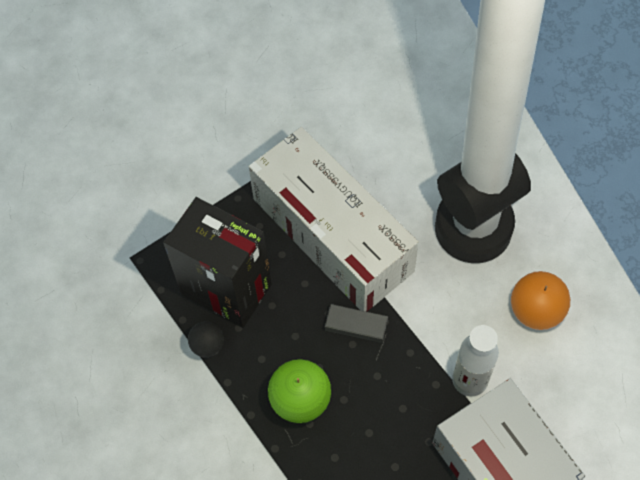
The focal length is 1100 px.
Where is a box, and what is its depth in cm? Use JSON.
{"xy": [333, 219], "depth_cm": 129.7}
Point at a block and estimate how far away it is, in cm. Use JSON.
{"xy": [356, 323], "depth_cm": 131.8}
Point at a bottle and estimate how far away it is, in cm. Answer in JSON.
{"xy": [476, 361], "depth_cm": 119.5}
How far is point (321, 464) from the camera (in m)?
1.260
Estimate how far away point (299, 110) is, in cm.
147.1
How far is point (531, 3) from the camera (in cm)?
96.0
